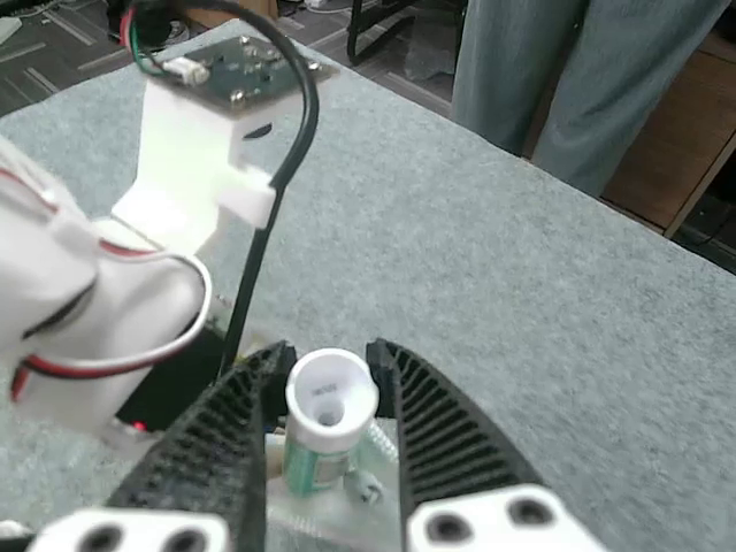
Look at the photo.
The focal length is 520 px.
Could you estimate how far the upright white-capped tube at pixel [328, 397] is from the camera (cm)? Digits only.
12.4
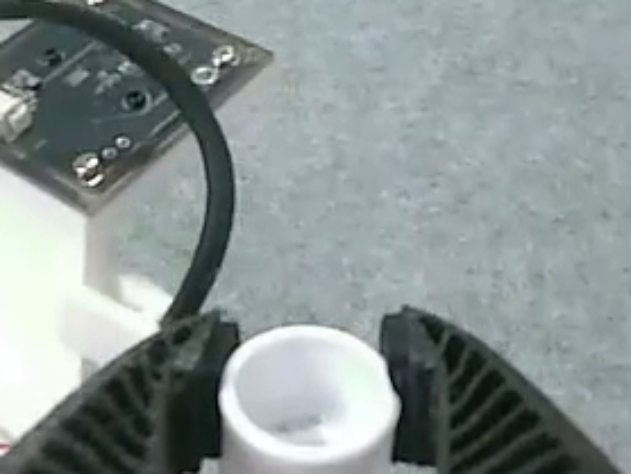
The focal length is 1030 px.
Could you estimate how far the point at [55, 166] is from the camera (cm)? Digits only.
14.7
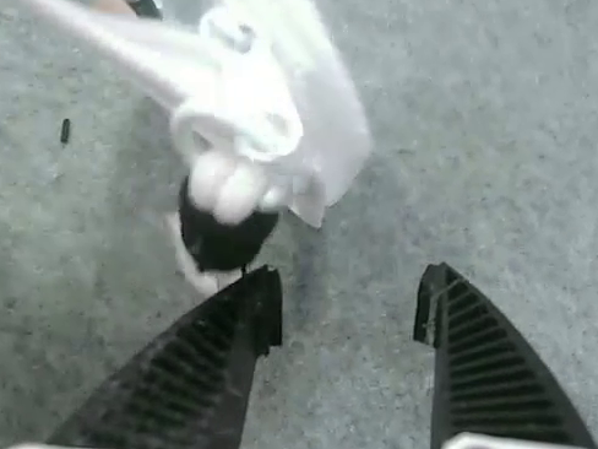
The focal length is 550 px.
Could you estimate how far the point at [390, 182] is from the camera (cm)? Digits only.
30.3
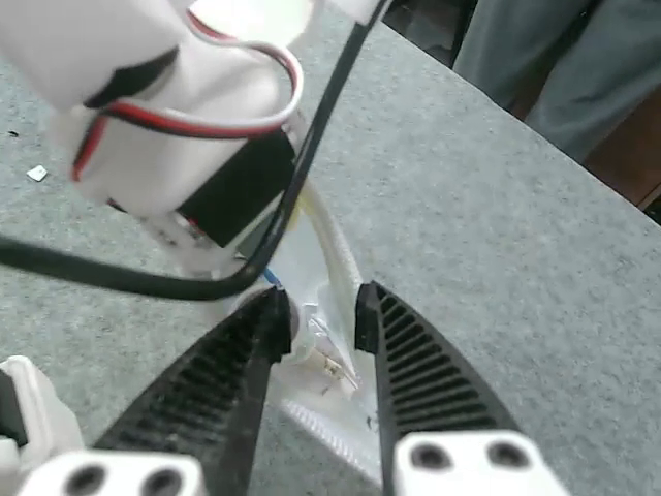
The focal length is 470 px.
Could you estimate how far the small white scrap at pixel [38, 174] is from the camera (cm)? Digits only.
36.4
